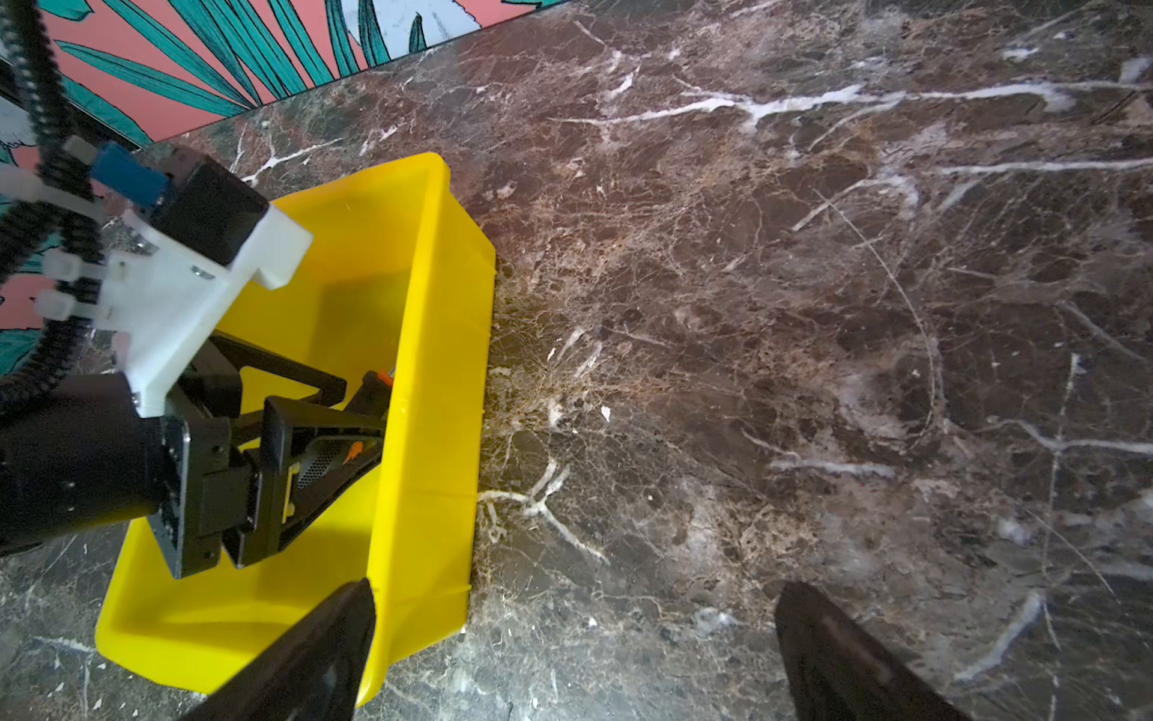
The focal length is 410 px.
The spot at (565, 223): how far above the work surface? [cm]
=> 0 centimetres
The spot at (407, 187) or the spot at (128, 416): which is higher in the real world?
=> the spot at (128, 416)
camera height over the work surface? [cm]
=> 21 centimetres
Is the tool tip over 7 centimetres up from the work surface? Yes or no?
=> yes
